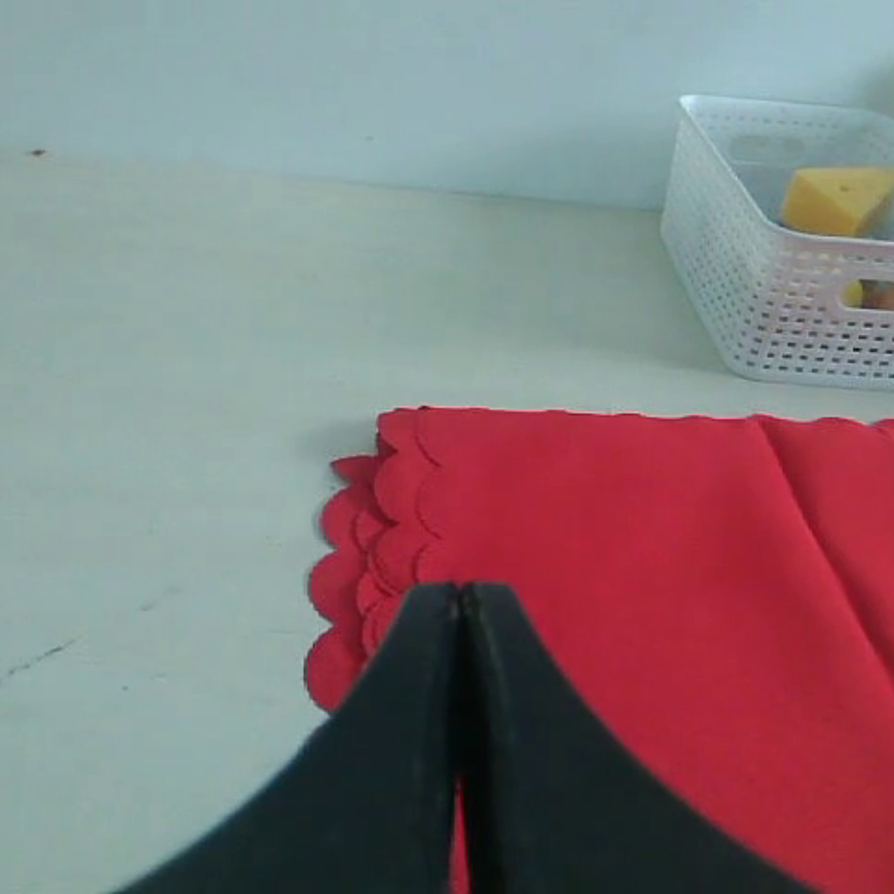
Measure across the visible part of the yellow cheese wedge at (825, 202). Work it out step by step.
Physical size ≈ 6.0 cm
Endpoints: (785, 202), (893, 202)
Apparent size = 893 − 785 = 108 px
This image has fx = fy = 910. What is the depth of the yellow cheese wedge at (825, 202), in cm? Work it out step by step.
Distance from the camera = focal length × physical size / apparent size = 910 × 6.0 / 108 = 50.6 cm
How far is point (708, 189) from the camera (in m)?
0.539
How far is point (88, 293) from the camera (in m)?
0.502
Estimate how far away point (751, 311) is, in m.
0.477
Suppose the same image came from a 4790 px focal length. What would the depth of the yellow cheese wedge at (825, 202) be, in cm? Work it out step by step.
Distance from the camera = focal length × physical size / apparent size = 4790 × 6.0 / 108 = 266.1 cm
